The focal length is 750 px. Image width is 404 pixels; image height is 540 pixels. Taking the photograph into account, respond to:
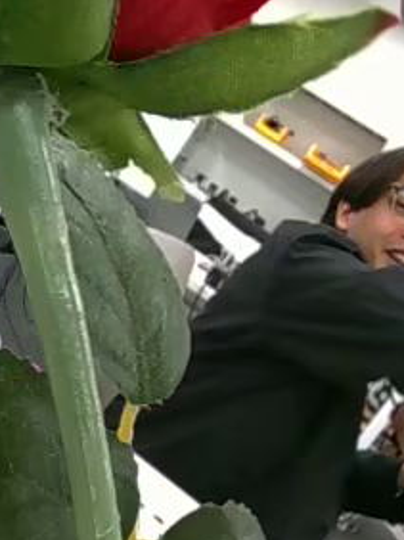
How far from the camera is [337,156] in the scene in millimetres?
5753

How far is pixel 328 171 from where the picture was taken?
18.699ft

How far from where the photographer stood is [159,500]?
78.2 cm

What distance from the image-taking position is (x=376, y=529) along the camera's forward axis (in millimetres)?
4034
